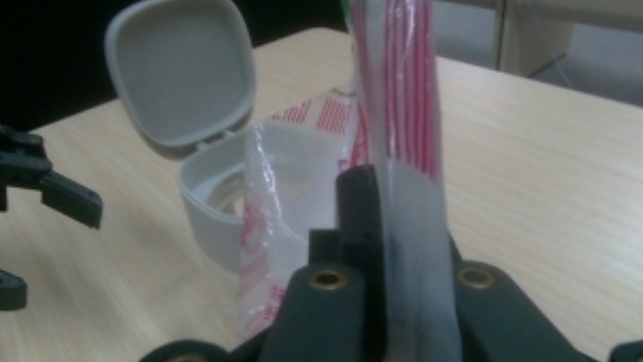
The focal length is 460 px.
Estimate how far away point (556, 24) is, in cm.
193.9
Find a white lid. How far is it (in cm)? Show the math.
Pixel: (177, 43)
Endpoints: (122, 98), (247, 35)
Apparent size = sqrt((247 - 122)^2 + (98 - 35)^2) = 140 px
True size: about 7.6 cm
Depth = focal length * true size / apparent size = 460 * 7.6 / 140 = 25.0 cm
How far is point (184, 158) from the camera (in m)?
0.254
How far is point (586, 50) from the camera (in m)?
2.157
